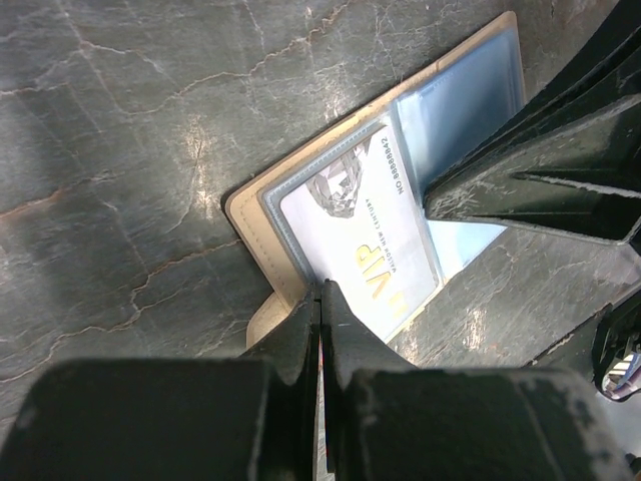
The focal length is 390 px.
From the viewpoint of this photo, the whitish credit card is 15.6 cm away.
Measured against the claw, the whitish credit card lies right.
